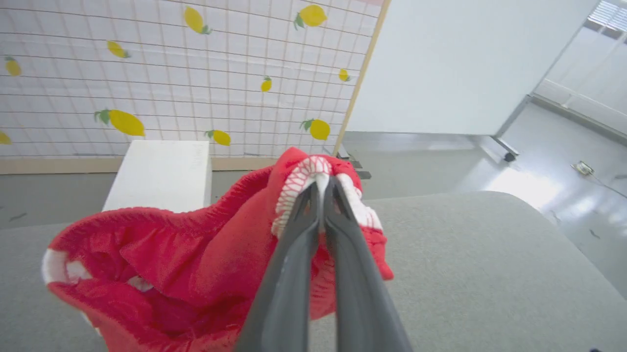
what is distance of the surface at (x=329, y=25) to the camera
(Unit: inches) Number only.
=> 24.8
what is distance of the surface at (x=439, y=114) to the camera
(Unit: inches) Number only.
=> 48.3
what is distance of the surface at (x=90, y=16) to the camera
(Unit: inches) Number only.
=> 19.0
what is distance of the surface at (x=200, y=114) to the camera
(Unit: inches) Number only.
=> 27.9
what is distance of the surface at (x=259, y=17) to the camera
(Unit: inches) Number only.
=> 22.7
